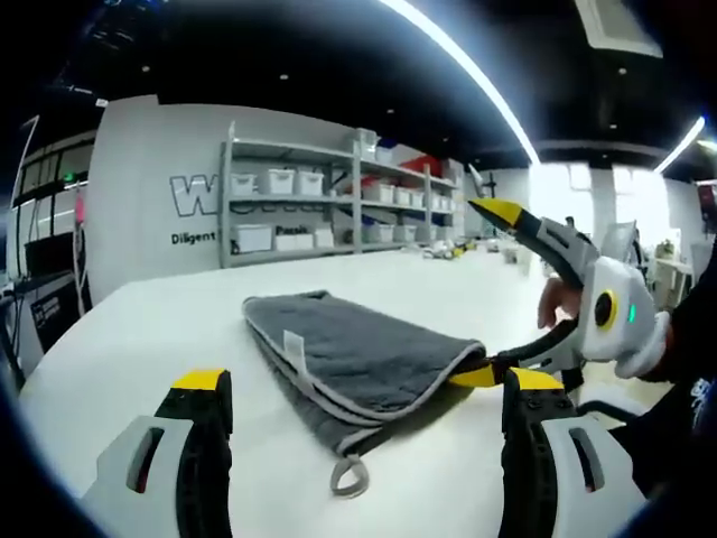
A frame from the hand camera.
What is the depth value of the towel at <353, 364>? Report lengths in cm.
20.1 centimetres
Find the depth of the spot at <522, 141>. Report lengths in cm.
307.8 centimetres
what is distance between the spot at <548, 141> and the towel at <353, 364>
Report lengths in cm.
567.9 centimetres
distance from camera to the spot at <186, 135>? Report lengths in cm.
181.8 centimetres
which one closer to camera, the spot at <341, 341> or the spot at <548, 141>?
the spot at <341, 341>
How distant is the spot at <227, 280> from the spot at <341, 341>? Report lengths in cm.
63.8 centimetres
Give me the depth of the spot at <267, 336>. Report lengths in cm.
26.7 centimetres
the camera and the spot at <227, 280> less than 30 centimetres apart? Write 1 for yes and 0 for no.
0
